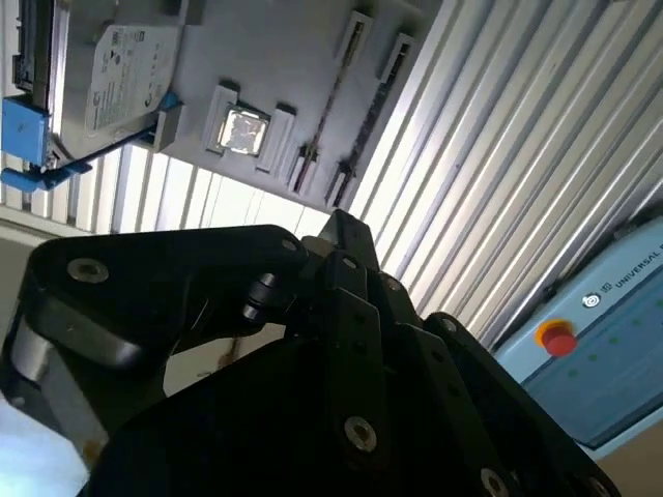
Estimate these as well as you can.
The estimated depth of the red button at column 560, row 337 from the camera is 0.398 m.
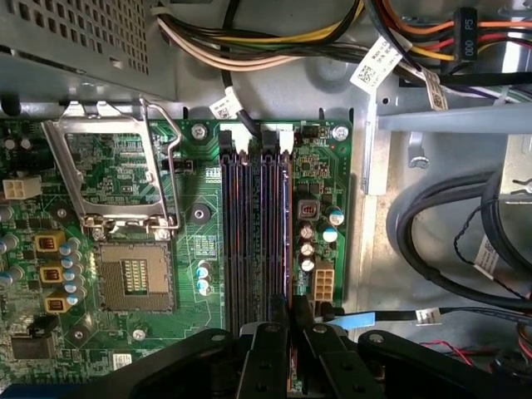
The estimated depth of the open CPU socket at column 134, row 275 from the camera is 0.184 m.
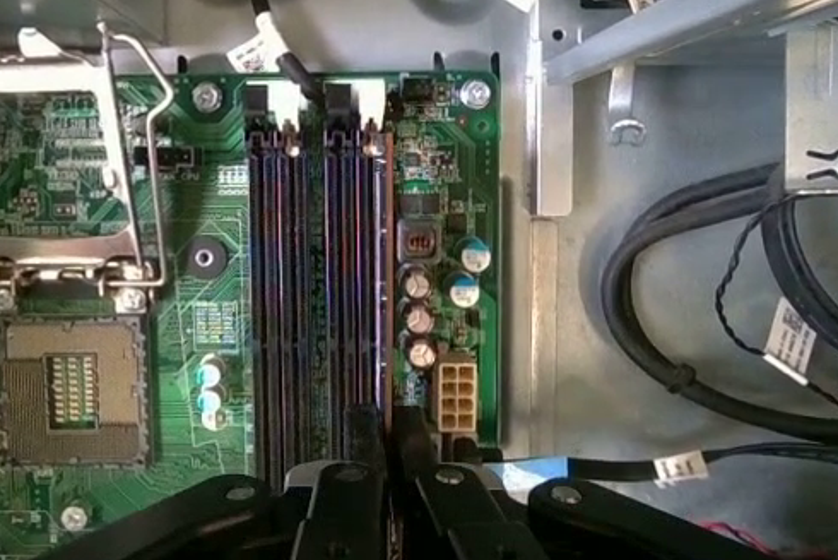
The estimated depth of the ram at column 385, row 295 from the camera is 0.174 m.
